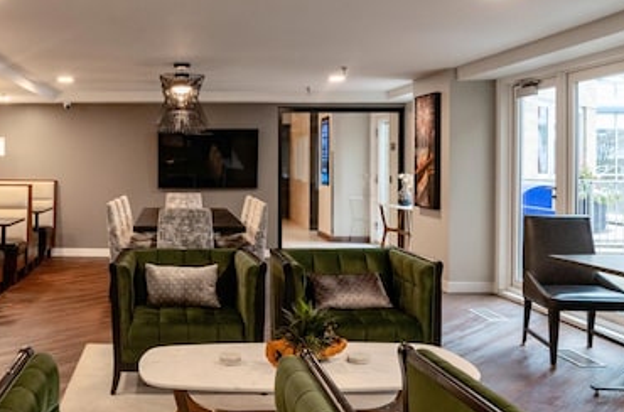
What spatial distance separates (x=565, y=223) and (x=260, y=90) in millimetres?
5147

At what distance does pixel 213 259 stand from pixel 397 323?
1.23 metres

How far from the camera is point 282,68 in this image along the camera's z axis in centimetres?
787

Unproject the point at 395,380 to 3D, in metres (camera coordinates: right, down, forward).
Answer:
(0.33, 0.69, 3.20)

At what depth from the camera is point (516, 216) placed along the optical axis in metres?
7.81

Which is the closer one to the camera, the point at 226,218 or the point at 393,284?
the point at 393,284

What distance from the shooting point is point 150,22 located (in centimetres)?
546

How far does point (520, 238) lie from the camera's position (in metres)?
7.79

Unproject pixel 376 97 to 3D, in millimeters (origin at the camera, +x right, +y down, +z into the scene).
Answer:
(847, -1417, 10641)

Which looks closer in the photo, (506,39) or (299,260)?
(299,260)

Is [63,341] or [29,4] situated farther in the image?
[63,341]

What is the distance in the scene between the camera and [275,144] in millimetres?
11477

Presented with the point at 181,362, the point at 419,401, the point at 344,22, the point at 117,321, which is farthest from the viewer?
the point at 344,22

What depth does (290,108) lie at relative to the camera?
37.2 ft

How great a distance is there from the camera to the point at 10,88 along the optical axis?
30.6 feet

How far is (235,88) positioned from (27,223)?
2.97m

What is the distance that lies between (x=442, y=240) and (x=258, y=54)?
2732 mm

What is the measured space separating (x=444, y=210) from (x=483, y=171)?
1.77 ft

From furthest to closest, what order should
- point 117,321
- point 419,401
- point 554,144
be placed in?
1. point 554,144
2. point 117,321
3. point 419,401

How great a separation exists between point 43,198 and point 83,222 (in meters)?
0.63

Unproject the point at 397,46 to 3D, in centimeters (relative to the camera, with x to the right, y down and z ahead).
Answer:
(68, -127, 653)

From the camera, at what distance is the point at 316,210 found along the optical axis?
51.8 ft

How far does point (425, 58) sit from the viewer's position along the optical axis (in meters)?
7.22
